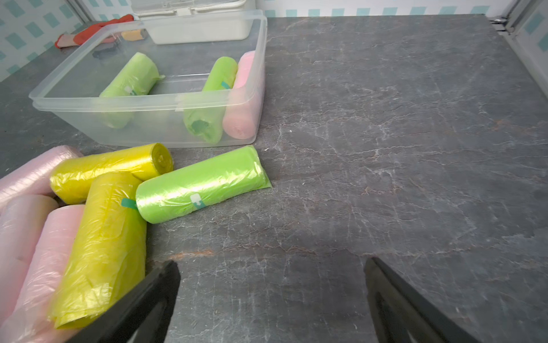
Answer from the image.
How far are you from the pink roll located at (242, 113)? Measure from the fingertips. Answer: about 18.0 centimeters
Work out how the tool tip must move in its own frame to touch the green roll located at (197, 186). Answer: left 8.3 centimeters; down 2.6 centimeters; forward 11.9 centimeters
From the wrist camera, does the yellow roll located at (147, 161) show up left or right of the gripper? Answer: left
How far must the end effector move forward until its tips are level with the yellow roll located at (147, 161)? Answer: about 15.0 centimeters
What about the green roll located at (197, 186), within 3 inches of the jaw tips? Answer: no
